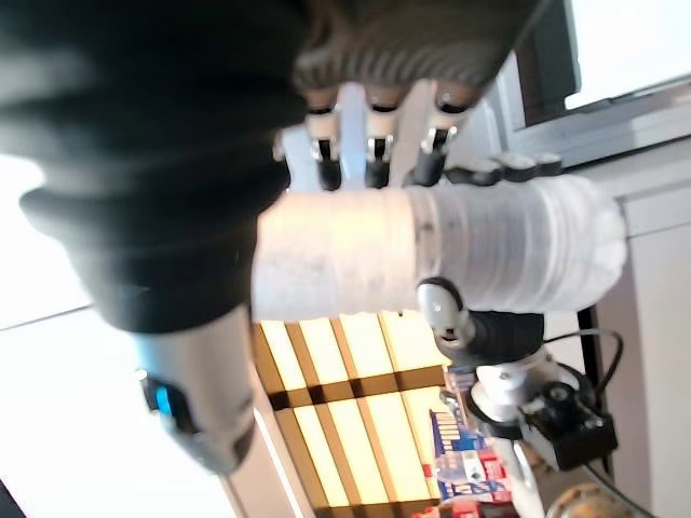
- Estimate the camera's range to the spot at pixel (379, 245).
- 5.9 in from the camera.
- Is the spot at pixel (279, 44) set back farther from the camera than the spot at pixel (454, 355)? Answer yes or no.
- no
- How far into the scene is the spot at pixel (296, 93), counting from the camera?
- That's 2.4 in.
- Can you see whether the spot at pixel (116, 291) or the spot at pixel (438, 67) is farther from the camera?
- I'd go with the spot at pixel (438, 67).
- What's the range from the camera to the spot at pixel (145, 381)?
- 2.9 in or so.
